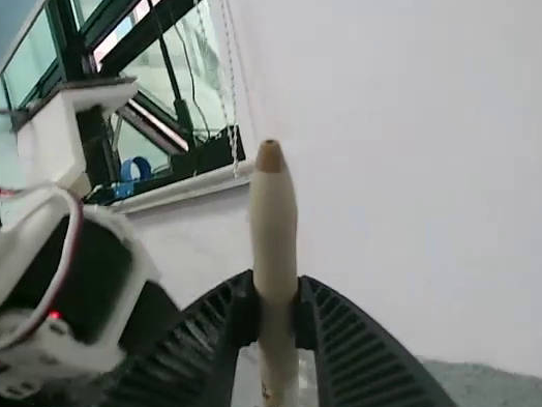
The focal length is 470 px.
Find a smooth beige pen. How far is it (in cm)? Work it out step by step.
Position in the image: (272, 207)
Edge pixels: (256, 288), (296, 288)
Apparent span = 296 - 256 = 40 px
True span ≈ 1.0 cm
Depth = focal length × true span / apparent span = 470 × 1.0 / 40 = 11.8 cm
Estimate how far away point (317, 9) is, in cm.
51.7
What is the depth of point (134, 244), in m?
0.152
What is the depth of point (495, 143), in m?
0.407
